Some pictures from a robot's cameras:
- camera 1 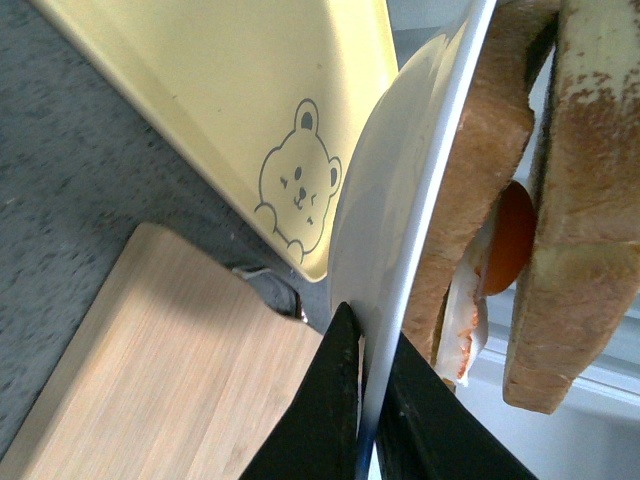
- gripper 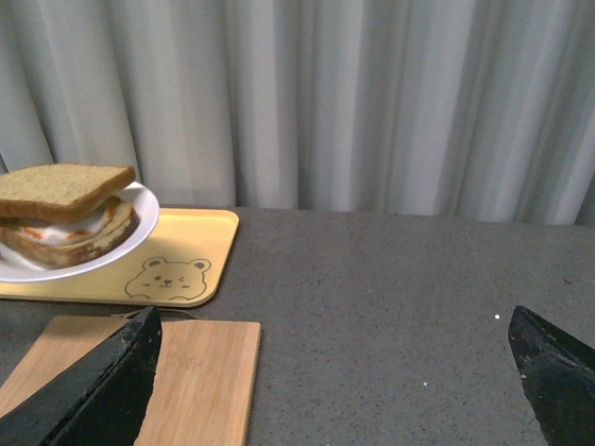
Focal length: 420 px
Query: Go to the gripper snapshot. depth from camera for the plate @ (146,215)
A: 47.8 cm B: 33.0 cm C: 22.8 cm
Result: A
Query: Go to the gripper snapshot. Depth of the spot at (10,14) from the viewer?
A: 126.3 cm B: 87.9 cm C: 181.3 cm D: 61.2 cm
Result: D
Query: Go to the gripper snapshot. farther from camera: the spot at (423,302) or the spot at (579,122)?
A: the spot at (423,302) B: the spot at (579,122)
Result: B
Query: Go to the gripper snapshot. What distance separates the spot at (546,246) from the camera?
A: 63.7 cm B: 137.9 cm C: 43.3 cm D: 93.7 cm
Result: A
